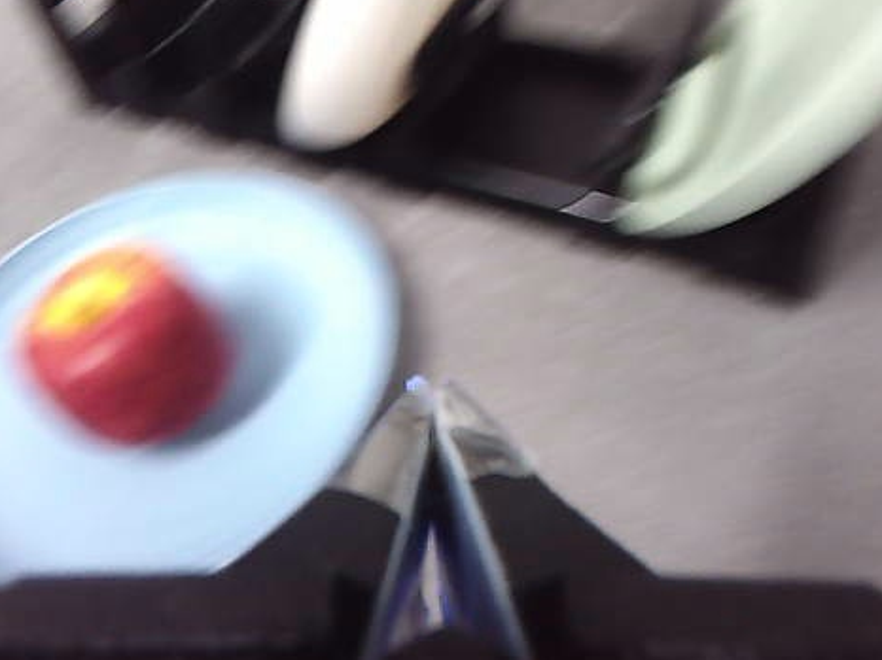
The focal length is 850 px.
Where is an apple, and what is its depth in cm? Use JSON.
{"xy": [125, 339], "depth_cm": 28.5}
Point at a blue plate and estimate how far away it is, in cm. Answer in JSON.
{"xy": [307, 307], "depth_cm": 36.6}
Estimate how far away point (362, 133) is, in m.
0.372
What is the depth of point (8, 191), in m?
0.450
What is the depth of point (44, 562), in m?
0.307
